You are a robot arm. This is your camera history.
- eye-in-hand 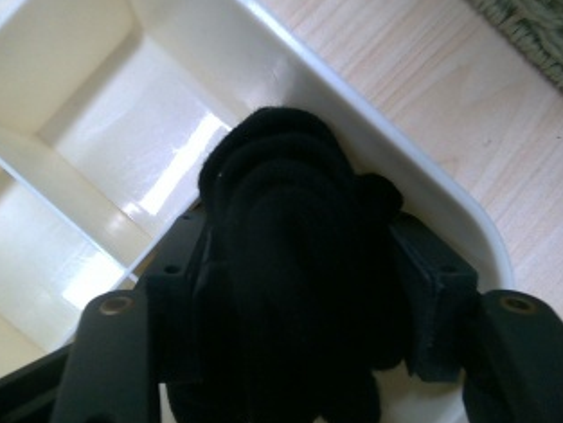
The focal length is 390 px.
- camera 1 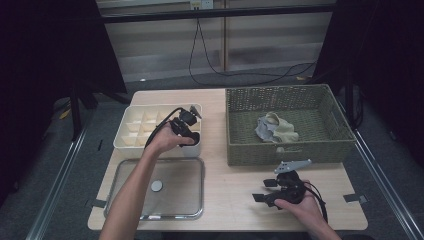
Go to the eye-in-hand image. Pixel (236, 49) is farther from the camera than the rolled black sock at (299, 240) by 2.2 centimetres.
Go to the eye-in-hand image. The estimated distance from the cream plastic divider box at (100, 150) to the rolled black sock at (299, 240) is 10.1 centimetres.
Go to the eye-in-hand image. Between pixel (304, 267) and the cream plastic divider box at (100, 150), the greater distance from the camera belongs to the cream plastic divider box at (100, 150).
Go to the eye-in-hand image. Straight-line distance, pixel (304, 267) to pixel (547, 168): 14.0 centimetres.
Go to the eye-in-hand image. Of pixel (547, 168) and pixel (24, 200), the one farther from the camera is pixel (547, 168).
